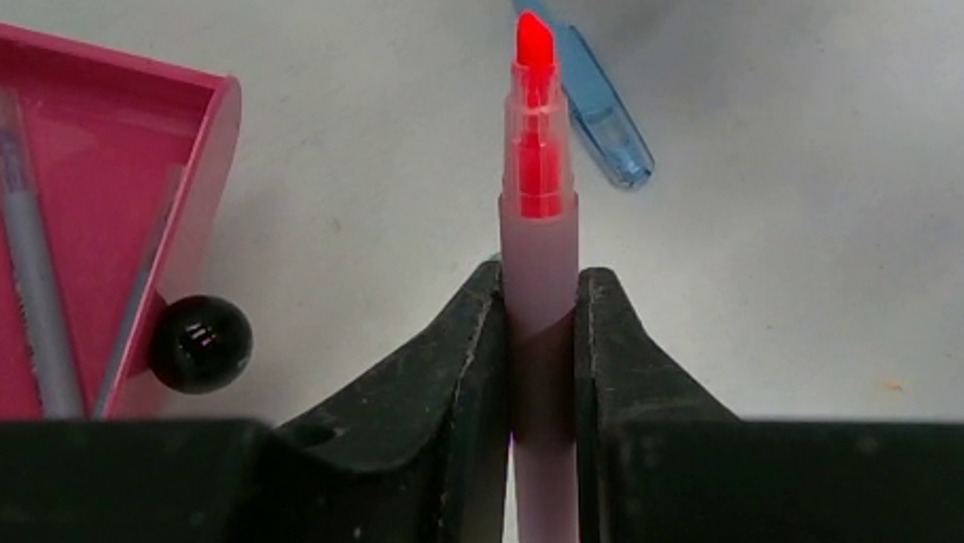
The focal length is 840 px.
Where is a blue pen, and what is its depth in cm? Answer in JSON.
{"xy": [607, 130], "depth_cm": 38.5}
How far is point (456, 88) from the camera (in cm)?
39.0
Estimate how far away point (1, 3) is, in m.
0.368
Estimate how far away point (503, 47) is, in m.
0.401
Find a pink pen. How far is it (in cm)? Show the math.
Pixel: (537, 204)
Edges: (503, 294), (575, 294)
Size in the image = 575 - 503 = 72 px
True size ≈ 1.0 cm
Distance from the camera = focal length * true size / size in the image = 840 * 1.0 / 72 = 11.7 cm
